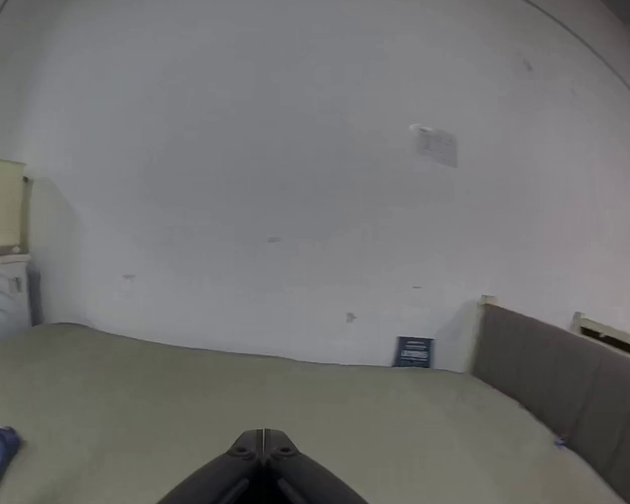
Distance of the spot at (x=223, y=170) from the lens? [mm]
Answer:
1125
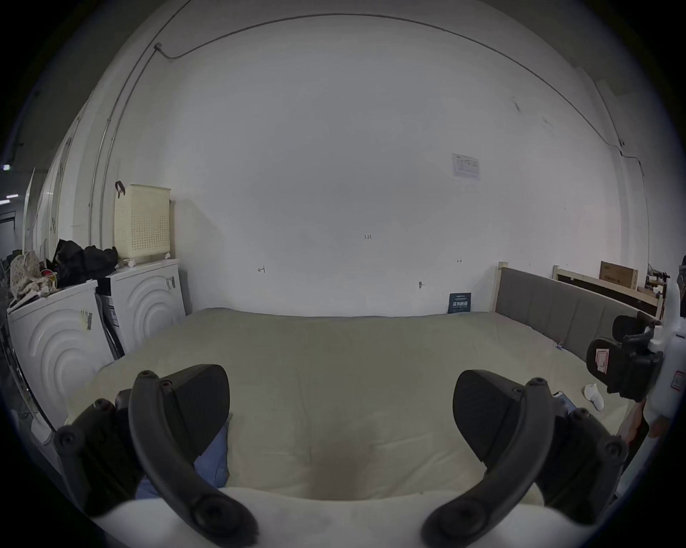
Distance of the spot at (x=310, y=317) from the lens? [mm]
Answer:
1158
